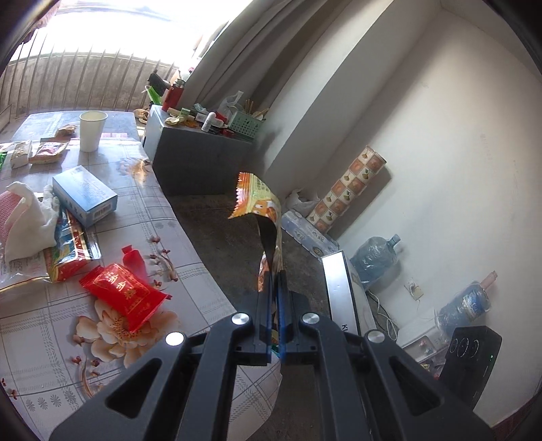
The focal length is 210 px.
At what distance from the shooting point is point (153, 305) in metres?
0.20

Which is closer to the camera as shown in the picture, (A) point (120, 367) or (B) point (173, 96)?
(A) point (120, 367)

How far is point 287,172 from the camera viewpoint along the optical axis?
138.7 centimetres

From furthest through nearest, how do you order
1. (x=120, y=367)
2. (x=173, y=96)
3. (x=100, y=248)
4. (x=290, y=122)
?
1. (x=290, y=122)
2. (x=173, y=96)
3. (x=100, y=248)
4. (x=120, y=367)

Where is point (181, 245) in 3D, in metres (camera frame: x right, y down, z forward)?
(-0.143, 0.027, 0.309)

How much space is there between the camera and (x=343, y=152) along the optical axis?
1.50 meters

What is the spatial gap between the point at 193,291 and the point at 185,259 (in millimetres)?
57

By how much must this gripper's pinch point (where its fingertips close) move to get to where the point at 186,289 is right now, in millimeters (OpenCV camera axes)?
(-115, 48, 128)

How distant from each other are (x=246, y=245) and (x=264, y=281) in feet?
3.35

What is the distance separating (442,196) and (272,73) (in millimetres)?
1411

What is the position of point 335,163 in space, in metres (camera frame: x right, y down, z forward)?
(0.505, -0.515, 1.555)

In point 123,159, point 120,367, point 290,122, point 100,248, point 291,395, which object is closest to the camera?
point 120,367

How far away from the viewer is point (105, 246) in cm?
22.4

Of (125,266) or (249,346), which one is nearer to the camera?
(249,346)

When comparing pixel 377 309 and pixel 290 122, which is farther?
pixel 377 309

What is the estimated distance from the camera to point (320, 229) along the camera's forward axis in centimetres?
148.4

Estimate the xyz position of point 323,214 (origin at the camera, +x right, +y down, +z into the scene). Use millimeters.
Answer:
(362, -100, 1436)

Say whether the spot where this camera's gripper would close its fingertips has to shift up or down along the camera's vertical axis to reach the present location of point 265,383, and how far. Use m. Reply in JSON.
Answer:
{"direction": "down", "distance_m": 0.166}

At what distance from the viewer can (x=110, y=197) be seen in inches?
9.55

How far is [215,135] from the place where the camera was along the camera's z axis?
929 millimetres

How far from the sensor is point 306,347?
0.218 ft

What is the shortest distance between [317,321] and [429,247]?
5.087 ft

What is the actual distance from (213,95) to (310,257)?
119.4 centimetres

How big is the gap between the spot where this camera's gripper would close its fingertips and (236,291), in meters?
0.79

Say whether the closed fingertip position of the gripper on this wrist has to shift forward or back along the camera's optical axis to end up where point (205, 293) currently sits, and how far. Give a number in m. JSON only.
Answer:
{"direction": "forward", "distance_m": 0.141}

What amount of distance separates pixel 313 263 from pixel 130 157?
1192 mm

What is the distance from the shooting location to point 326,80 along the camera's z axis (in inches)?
36.04
